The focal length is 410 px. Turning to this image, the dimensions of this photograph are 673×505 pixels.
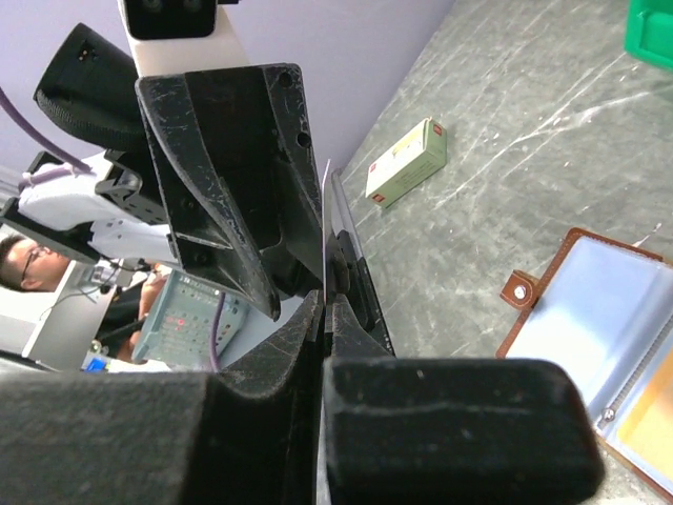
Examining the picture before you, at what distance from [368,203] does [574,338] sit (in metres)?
0.385

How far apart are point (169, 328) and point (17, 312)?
221.2 cm

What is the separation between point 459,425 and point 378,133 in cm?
66.8

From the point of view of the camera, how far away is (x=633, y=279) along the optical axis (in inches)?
8.86

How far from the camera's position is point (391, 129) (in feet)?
2.050

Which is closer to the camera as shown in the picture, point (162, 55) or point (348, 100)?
point (162, 55)

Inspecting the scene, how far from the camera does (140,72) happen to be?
203mm

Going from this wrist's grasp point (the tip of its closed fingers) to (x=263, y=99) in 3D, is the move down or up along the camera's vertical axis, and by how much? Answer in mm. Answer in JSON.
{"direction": "up", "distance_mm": 94}

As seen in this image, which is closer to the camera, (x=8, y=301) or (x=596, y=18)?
(x=596, y=18)

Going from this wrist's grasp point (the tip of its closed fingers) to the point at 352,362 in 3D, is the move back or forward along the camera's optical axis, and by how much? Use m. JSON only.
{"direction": "back", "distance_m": 0.115}

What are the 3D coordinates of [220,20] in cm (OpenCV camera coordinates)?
(-6.4, -11.8, 21.2)

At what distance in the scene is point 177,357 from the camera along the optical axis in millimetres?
908

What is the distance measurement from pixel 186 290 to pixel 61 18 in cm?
47.7

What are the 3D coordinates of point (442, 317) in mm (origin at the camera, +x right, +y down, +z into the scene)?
(87, 60, 367)

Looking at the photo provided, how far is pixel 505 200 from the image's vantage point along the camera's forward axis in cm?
35.7

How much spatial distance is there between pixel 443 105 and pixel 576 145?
236mm

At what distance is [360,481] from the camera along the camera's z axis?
2.9cm

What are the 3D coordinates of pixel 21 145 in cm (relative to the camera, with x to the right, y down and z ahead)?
(-54.1, -17.4, 68.5)

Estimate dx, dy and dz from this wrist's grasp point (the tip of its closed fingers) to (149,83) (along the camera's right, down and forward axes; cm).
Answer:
(-8.7, -9.4, 4.0)

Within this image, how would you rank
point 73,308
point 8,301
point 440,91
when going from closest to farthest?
point 440,91 < point 73,308 < point 8,301

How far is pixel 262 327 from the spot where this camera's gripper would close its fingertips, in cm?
65.4

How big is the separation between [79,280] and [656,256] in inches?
42.02

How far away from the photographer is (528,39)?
0.418 meters

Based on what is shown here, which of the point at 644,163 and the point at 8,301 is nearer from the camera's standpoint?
the point at 644,163

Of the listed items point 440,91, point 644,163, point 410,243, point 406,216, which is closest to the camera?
point 644,163

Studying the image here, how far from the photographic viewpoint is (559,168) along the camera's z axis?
12.52 inches

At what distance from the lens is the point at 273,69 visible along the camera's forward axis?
8.33 inches
